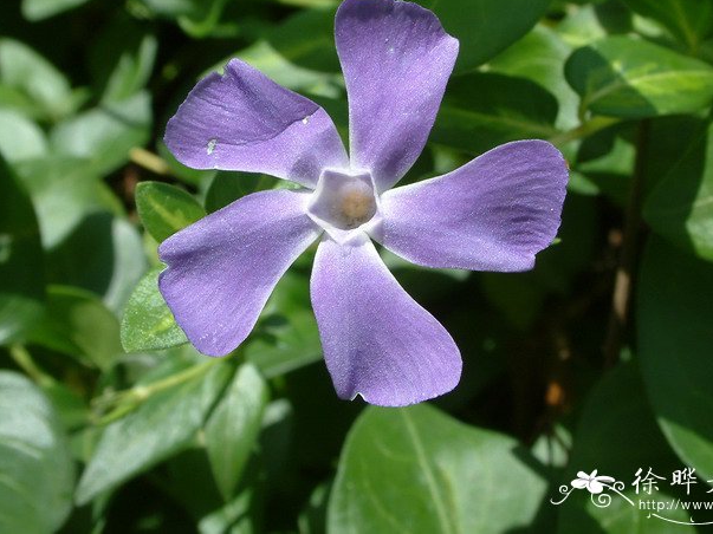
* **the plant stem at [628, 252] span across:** 2 millimeters
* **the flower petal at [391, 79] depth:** 130 millimeters
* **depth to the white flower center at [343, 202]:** 140 millimeters
